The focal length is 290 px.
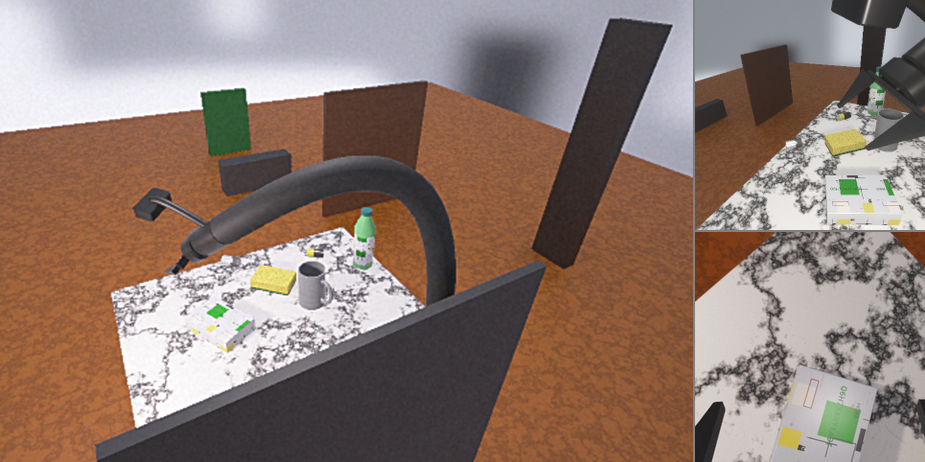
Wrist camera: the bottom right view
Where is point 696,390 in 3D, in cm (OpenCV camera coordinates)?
(-12.9, 5.0, 33.3)

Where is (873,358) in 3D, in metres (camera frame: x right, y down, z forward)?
(0.082, 0.015, 0.367)

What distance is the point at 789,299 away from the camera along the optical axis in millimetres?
362

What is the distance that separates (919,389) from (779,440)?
0.636ft

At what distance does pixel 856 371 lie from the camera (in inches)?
14.25

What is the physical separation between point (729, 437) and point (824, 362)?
5.53 inches

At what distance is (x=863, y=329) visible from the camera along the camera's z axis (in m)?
0.37

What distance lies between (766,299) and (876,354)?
156 mm

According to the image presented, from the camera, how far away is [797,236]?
373 millimetres

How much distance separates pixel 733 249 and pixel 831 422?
1.13m

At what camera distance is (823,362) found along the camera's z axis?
357 mm

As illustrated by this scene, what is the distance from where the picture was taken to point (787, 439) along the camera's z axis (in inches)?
12.00

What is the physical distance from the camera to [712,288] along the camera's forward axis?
35.0cm

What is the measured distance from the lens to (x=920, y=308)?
1.265 feet

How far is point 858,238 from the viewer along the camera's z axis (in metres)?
0.39

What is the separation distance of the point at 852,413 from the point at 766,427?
10.2 centimetres

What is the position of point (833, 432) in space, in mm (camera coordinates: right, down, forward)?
(26, 94, 312)
